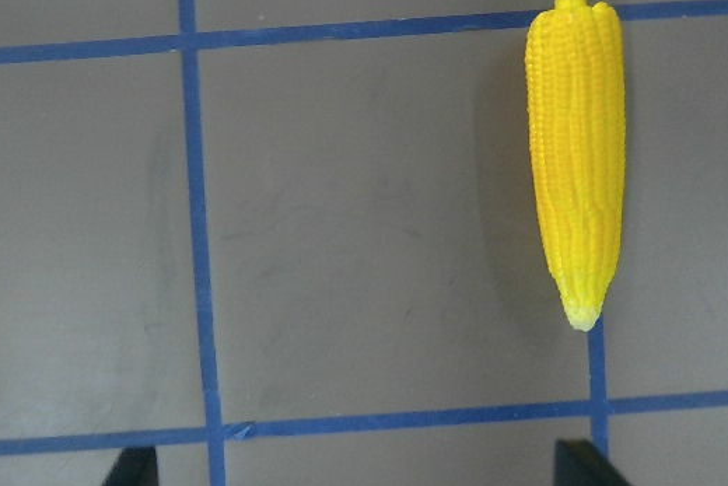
approach-axis distance from the jaw tips to the bright yellow toy corn cob at column 573, row 53	0.200 m.
lateral and vertical gripper move to the bright yellow toy corn cob at column 573, row 53	Right: 0.130 m, up: 0.126 m.
